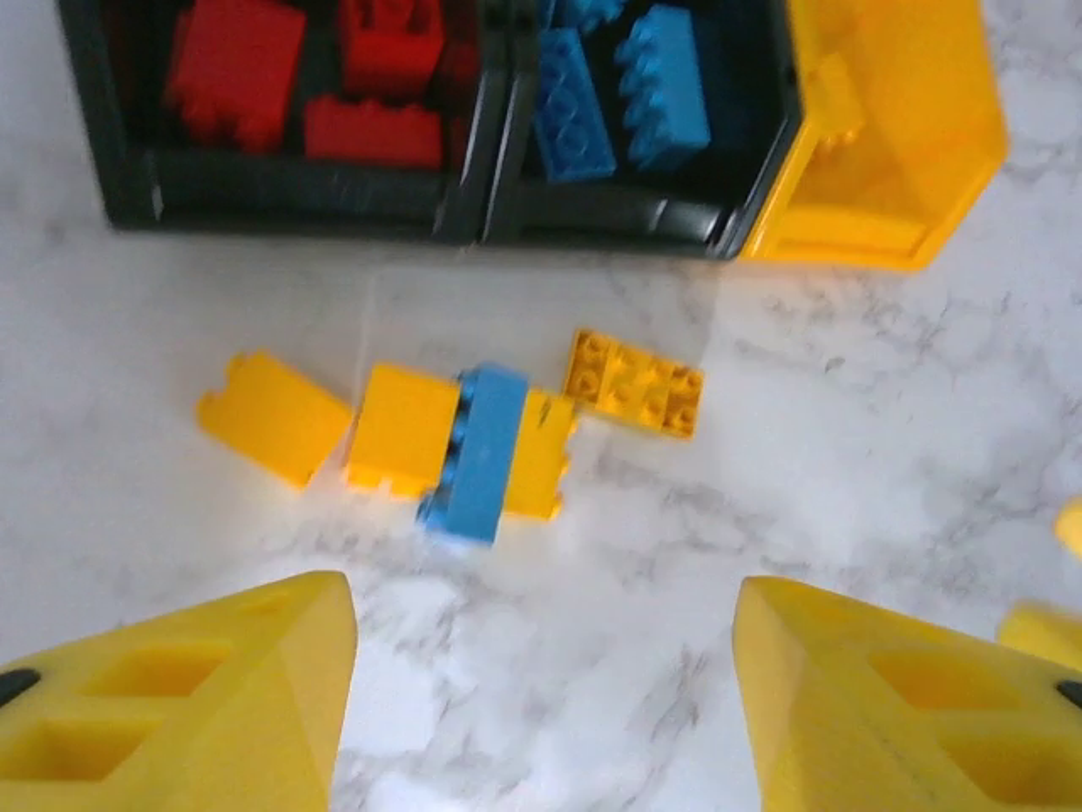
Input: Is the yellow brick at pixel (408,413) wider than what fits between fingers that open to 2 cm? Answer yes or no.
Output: Yes.
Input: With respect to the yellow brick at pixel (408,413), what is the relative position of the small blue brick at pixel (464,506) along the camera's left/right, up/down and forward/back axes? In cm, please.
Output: 1.9 cm to the right, then 3.3 cm down, then 0.3 cm forward.
